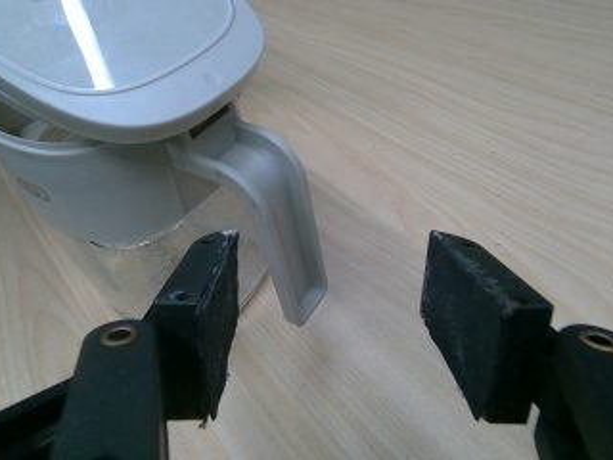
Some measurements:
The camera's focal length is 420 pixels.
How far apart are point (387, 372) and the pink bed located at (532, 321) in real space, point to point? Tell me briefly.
I can't tell, because I don't see any pink bed.
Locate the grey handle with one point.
(284, 225)
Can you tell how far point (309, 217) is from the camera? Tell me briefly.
The distance from the camera to point (309, 217) is 13.6 cm.
